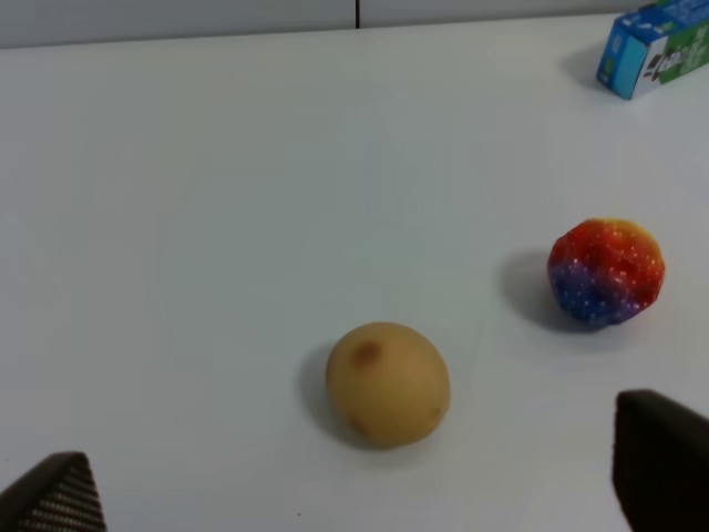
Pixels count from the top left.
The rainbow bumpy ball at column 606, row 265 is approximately 7.0 centimeters in width.
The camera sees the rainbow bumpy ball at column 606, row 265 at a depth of 42.3 centimeters.
